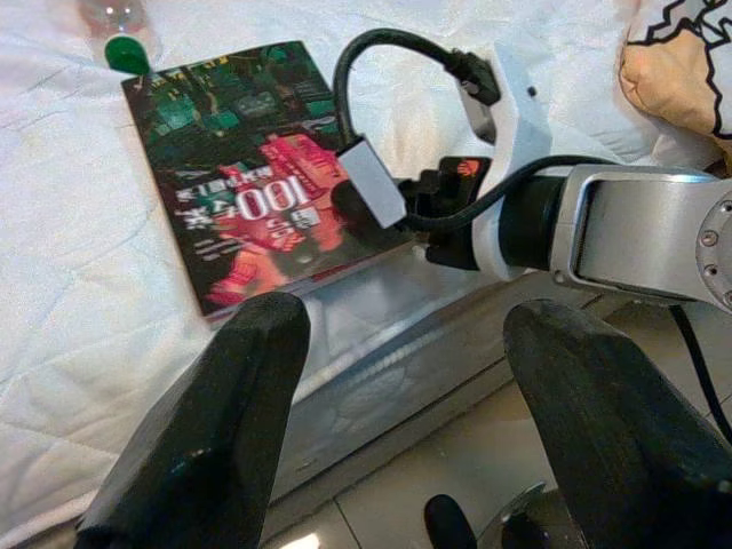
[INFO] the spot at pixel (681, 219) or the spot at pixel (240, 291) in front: The spot at pixel (681, 219).
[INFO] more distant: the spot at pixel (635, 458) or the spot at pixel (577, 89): The spot at pixel (577, 89).
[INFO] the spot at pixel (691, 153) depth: 43.1 cm.
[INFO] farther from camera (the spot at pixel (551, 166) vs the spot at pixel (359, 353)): The spot at pixel (359, 353).
